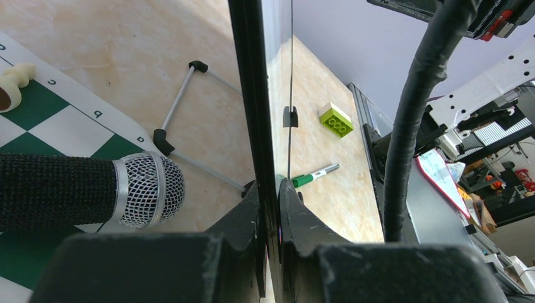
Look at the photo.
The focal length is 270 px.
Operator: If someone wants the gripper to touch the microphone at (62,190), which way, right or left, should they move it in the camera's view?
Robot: Left.
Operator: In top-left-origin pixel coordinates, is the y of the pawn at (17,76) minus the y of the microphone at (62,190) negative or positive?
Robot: Negative.
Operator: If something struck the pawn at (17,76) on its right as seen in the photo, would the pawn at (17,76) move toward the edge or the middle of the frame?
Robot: The edge.
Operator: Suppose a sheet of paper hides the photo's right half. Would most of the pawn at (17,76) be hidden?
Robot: No.
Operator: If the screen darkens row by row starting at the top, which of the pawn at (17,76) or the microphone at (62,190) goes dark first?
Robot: The pawn.
